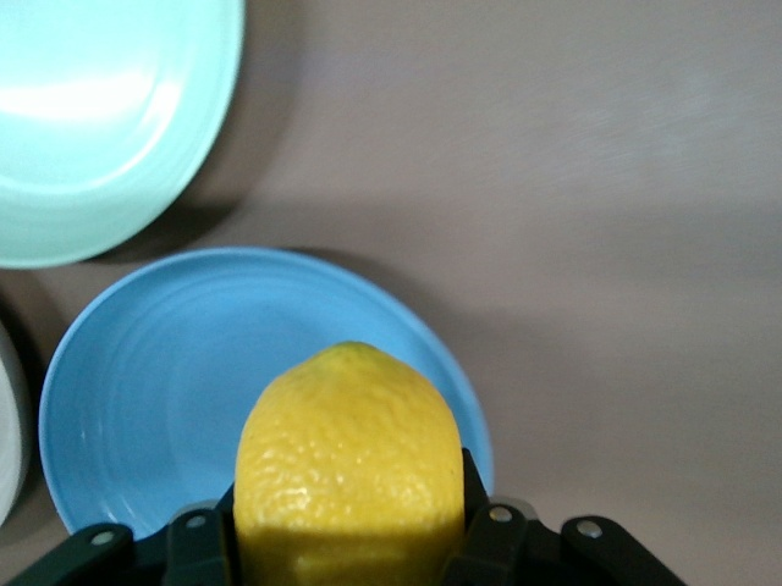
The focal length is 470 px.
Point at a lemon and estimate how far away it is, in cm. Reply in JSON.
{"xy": [348, 487], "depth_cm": 10.4}
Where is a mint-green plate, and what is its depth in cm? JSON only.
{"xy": [117, 86], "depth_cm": 19.0}
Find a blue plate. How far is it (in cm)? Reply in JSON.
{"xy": [161, 369], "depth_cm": 21.0}
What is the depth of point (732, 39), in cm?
17.3
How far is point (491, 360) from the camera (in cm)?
20.9
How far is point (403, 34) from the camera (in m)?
0.182
